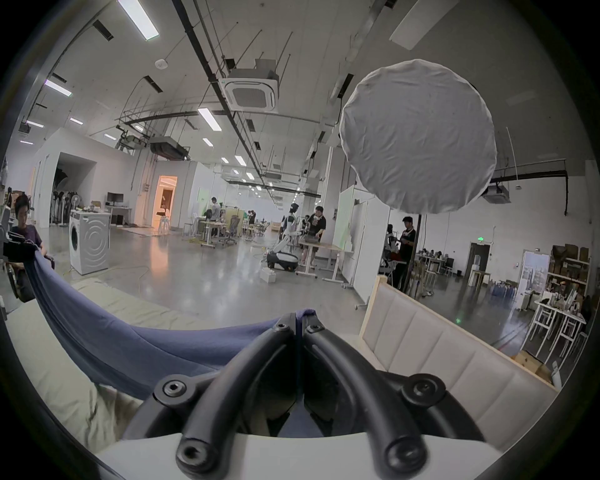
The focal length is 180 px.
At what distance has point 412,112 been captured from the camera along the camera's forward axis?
562mm

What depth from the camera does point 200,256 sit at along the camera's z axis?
12.340 feet

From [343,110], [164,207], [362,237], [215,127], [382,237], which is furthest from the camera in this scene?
[164,207]

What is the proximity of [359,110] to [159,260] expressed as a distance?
12.825ft

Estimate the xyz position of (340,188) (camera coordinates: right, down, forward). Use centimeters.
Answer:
(136.7, -177.3, 578.9)

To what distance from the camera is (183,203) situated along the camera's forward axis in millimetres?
5869

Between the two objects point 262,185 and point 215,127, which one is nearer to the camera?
point 215,127

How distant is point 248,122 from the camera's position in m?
5.681

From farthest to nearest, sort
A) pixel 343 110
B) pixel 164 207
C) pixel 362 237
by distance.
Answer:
pixel 164 207
pixel 362 237
pixel 343 110

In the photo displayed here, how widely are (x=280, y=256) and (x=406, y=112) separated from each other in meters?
3.589

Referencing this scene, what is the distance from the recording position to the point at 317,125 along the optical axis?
5465 millimetres

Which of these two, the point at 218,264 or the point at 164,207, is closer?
the point at 218,264

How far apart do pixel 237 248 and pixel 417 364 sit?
5.530 metres

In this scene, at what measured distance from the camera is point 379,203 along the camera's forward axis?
105.12 inches

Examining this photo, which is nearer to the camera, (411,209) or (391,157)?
(391,157)

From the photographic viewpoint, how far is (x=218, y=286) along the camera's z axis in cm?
242.3

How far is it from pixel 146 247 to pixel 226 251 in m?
2.245

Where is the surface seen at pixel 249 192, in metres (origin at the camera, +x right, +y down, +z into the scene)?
(-2.066, -1.938, 6.821)

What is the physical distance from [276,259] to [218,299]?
75.52 inches

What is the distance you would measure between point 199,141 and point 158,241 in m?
4.448

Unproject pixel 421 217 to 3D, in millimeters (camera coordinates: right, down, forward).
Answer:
(883, -170, 1096)

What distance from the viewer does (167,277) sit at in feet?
7.295

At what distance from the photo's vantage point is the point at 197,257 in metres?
3.657
